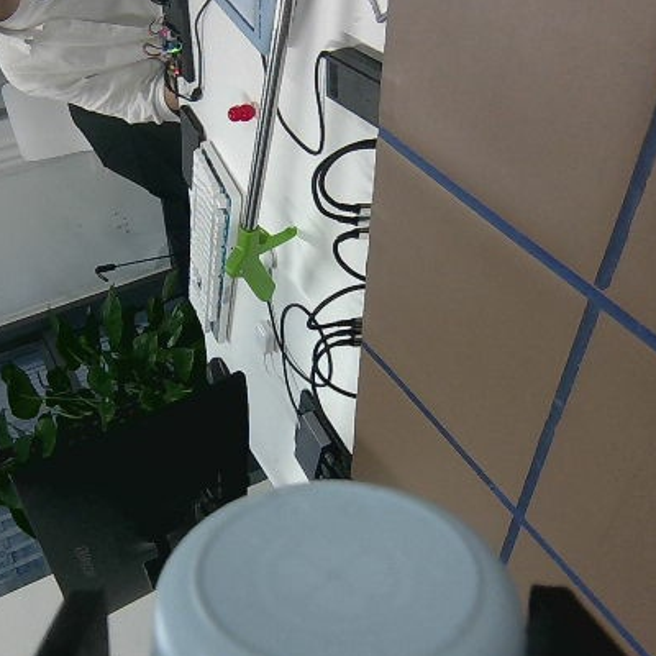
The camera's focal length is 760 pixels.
- Euclidean distance to the light-blue cup from fingertips: 4.5 cm
